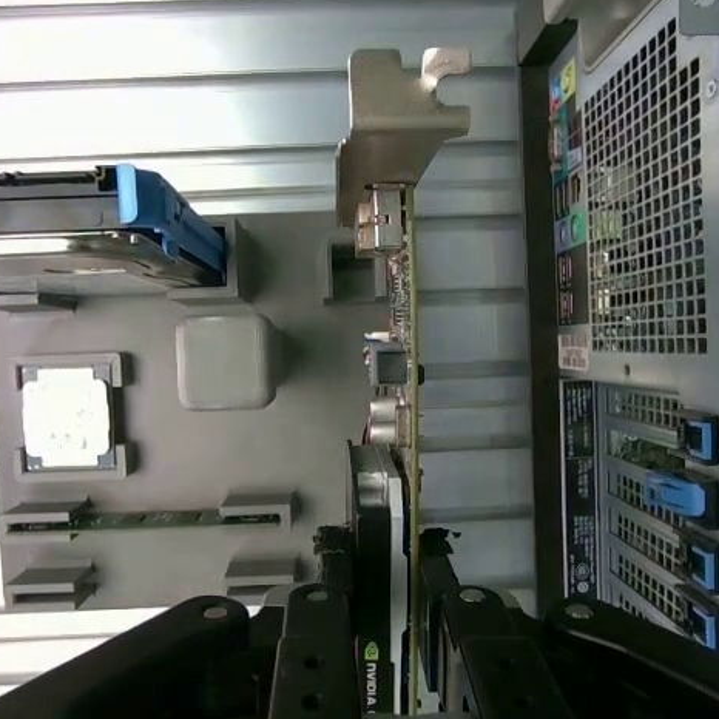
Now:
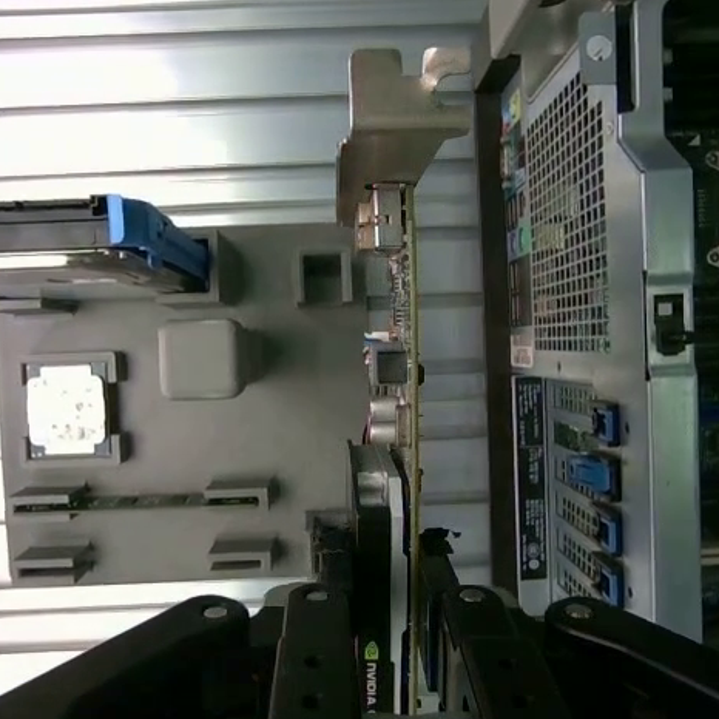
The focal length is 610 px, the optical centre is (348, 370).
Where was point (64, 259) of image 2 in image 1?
[64, 244]
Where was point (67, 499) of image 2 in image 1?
[67, 516]
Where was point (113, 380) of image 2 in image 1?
[118, 384]
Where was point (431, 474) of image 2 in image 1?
[463, 485]
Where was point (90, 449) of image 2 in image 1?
[92, 461]
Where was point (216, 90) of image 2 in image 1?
[232, 64]
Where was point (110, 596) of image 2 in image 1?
[115, 621]
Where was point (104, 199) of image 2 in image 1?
[113, 171]
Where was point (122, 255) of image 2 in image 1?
[133, 239]
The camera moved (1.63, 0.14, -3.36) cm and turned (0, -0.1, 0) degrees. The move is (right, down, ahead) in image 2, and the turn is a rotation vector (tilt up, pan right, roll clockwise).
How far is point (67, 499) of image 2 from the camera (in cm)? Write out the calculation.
Same point in image 1: (67, 516)
Lens distortion: small
With the camera's turn undone = (67, 516) rotated by (0, 0.1, 0) degrees = (68, 516)
Shift in y = 516 - 499 = 17 px
Pixels from centre = 516 - 370 = 146 px
Depth = (focal length * move down - pixels from centre * move ahead) / shift = (610 * 0.14 - 146 * (-3.36)) / 17 = (85.4 - (-490.56)) / 17 = 575.96 / 17 = 33.9 cm
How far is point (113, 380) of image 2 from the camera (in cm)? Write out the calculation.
Same point in image 1: (118, 384)
Lens distortion: small
With the camera's turn undone = (118, 384) rotated by (0, 0.1, 0) degrees = (119, 384)
Shift in x = 119 - 113 = 6 px, too small to triangulate
Estimated depth: about 34.3 cm
